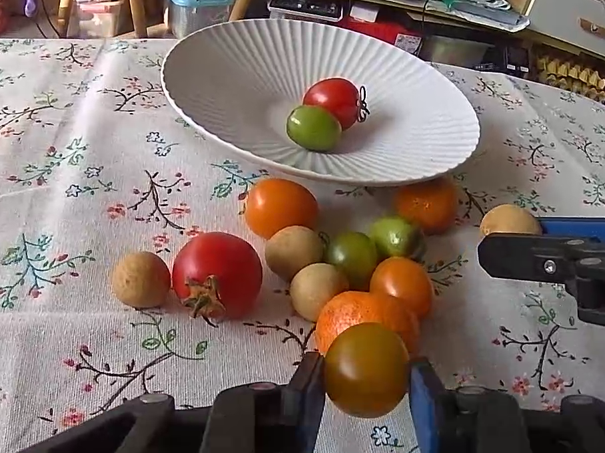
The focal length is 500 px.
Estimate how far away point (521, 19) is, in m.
1.194
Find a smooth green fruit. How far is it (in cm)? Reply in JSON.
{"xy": [315, 129], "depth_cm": 29.3}
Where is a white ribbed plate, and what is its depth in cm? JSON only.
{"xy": [238, 78], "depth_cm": 32.3}
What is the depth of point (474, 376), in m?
0.223
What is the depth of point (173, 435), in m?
0.089
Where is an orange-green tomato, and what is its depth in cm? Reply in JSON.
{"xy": [367, 360], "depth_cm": 14.3}
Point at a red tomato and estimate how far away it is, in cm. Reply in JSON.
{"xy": [215, 267], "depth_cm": 19.4}
